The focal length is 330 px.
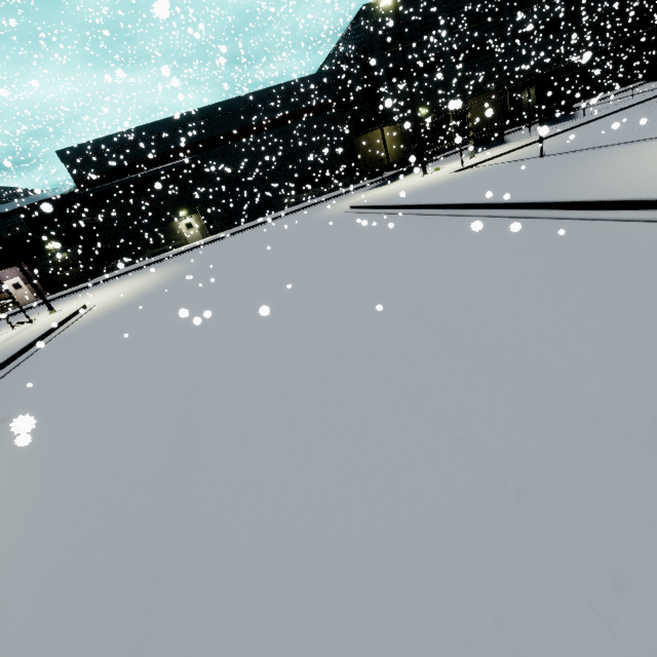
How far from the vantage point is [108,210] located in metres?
31.7

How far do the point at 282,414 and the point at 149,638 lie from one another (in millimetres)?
2168

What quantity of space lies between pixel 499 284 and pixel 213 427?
478 centimetres

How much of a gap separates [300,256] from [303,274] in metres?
2.77

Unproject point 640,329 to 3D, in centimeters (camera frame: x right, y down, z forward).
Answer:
(324, 1, 341)

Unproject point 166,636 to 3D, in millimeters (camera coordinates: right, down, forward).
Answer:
(-1095, 2089, 2225)

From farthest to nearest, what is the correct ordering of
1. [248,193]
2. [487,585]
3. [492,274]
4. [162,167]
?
[248,193]
[162,167]
[492,274]
[487,585]

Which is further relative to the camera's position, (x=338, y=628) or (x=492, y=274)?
(x=492, y=274)

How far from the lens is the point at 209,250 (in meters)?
24.0

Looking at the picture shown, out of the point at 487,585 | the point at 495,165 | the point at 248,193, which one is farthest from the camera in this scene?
the point at 248,193

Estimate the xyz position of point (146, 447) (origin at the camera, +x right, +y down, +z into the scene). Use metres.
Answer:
(-2.38, 1.55, 4.29)

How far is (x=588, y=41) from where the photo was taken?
4166 centimetres

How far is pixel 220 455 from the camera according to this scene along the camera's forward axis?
3.71 m

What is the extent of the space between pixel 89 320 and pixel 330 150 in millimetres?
30703

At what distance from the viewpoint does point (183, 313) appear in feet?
18.8

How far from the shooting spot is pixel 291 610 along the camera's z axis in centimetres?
214

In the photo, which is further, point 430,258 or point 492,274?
point 430,258

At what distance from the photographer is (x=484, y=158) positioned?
63.6ft

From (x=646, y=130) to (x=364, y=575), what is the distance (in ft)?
58.6

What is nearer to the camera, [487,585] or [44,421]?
[487,585]

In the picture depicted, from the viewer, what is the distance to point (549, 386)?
3105 millimetres

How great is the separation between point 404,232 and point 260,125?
29800 mm

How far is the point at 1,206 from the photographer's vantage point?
35562 mm
